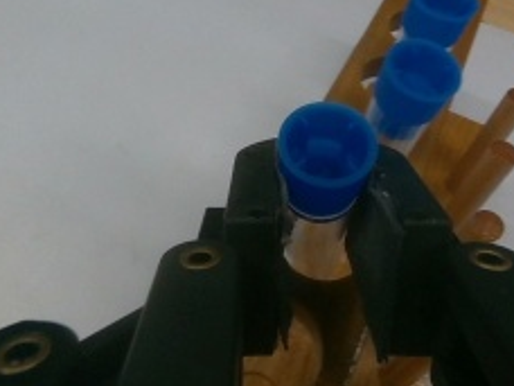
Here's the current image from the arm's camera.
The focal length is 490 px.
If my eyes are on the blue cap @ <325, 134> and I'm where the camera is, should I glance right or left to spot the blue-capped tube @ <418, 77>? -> right
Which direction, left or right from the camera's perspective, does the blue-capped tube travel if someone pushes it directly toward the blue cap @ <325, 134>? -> left
